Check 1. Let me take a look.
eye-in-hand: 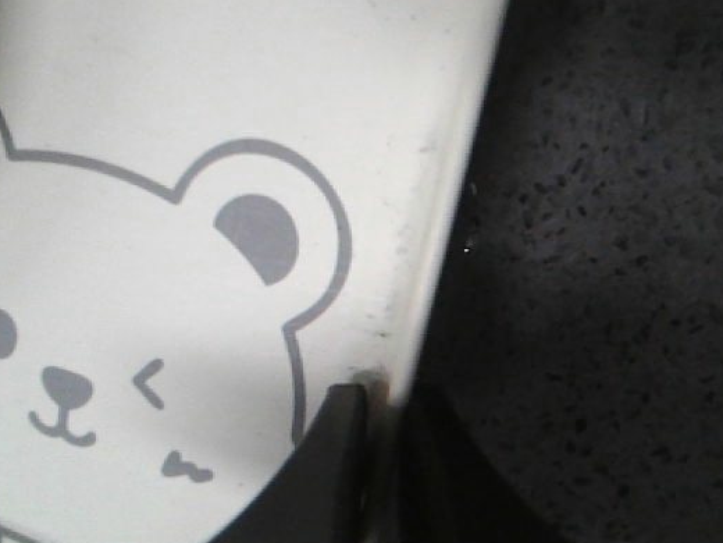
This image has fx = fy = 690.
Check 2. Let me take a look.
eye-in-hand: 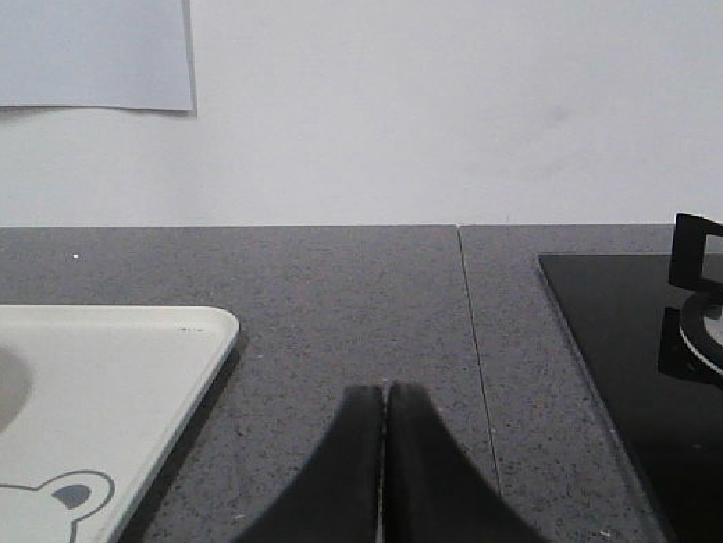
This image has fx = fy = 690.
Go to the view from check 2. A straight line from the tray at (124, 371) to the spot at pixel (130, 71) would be thirty-three centimetres long.
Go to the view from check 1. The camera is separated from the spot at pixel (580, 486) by twelve centimetres.
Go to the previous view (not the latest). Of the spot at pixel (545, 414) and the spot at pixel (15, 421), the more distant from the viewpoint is the spot at pixel (15, 421).
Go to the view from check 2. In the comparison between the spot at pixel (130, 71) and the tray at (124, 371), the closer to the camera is the tray at (124, 371).
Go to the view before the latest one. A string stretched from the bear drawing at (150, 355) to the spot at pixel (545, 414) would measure seven centimetres.
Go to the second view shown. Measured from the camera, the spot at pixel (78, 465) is thirty-two centimetres away.
